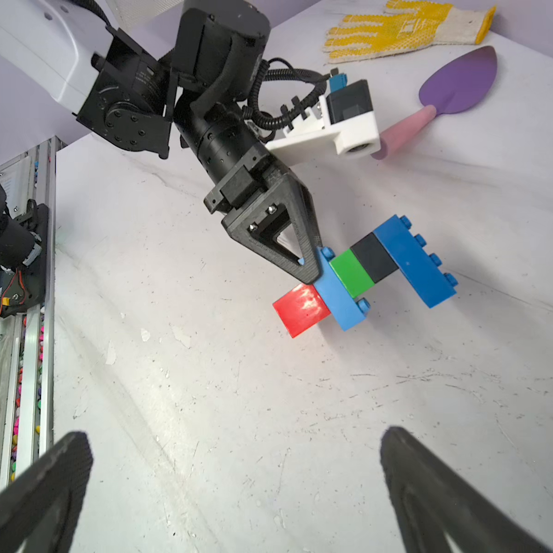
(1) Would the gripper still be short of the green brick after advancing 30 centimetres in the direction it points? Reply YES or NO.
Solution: NO
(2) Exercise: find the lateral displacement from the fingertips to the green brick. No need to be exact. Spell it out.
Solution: nine centimetres right
